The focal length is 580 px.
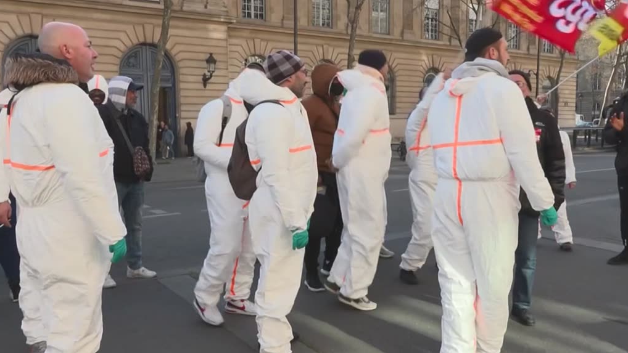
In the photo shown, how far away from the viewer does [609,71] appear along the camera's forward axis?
202 ft

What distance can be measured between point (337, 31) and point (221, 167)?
93.8 feet

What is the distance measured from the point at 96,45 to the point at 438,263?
903 inches

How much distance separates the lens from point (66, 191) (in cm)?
280

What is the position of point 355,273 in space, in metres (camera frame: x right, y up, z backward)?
(0.33, -0.78, -4.62)

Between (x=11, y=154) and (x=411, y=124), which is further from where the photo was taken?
(x=411, y=124)

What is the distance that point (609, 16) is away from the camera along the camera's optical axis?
14.9ft

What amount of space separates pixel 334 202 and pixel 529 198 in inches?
76.0

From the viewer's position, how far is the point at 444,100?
11.5 feet

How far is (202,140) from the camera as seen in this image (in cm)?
443

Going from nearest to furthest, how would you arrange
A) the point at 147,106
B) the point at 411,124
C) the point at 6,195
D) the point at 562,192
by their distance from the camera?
the point at 6,195 → the point at 562,192 → the point at 411,124 → the point at 147,106

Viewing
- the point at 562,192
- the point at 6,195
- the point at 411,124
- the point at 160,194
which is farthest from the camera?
the point at 160,194

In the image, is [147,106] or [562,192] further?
[147,106]

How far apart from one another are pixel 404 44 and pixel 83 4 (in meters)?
18.4

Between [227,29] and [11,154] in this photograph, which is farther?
[227,29]

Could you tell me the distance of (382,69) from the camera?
489 centimetres

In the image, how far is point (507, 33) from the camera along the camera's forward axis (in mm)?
41589

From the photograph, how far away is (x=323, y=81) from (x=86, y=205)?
2.80 m

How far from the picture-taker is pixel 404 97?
35088 millimetres

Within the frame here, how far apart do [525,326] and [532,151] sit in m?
1.68

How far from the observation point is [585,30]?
4.44 meters

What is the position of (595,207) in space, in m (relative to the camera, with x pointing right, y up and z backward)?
(4.77, -0.52, -9.77)

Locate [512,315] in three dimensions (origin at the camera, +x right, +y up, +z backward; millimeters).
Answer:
(1543, -1081, -4491)
